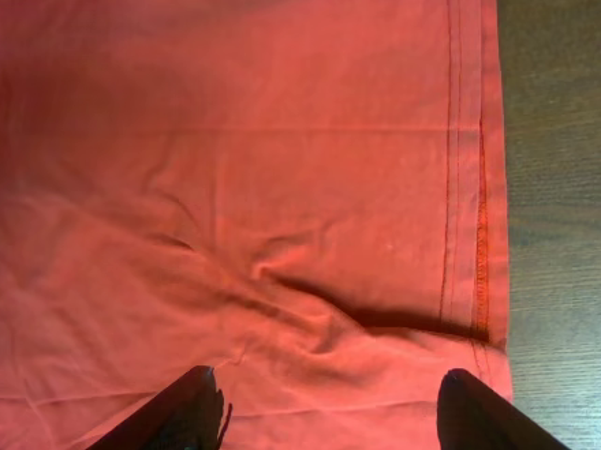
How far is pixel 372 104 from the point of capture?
0.914ft

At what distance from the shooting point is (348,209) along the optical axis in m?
0.287

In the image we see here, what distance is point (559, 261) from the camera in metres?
0.257

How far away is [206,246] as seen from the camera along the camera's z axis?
1.030 ft

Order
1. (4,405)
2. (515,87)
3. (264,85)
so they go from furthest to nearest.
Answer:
(4,405) > (264,85) > (515,87)

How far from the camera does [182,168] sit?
12.43 inches

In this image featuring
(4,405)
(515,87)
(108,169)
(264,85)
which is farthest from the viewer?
(4,405)

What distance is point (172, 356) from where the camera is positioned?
1.073 ft

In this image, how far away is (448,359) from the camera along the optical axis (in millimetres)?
263

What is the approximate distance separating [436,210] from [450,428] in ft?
0.649

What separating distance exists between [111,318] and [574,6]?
37.0cm

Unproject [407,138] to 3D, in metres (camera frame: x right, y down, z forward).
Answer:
(0.067, -0.054, 0.274)

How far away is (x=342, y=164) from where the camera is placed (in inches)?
11.27

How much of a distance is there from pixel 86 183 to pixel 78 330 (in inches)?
4.44

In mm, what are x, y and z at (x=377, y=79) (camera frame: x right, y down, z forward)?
(49, -92, 276)

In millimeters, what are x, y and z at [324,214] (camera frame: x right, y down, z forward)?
(16, -7, 291)

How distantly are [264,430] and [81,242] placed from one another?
193 millimetres

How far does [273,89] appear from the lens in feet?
0.967

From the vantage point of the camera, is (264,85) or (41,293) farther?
(41,293)

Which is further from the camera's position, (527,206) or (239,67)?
(239,67)

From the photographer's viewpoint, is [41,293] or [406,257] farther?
[41,293]

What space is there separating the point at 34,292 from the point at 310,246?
22.5cm

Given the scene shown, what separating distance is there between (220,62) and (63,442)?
0.316 metres
